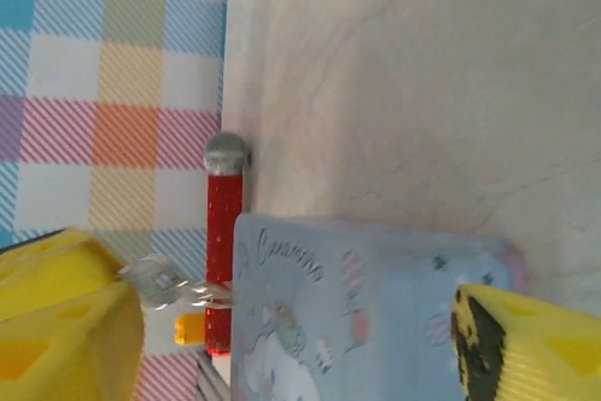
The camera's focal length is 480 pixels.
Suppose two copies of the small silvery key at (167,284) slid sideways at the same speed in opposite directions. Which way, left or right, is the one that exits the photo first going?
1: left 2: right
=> 1
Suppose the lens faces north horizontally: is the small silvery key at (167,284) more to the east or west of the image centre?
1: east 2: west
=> 2
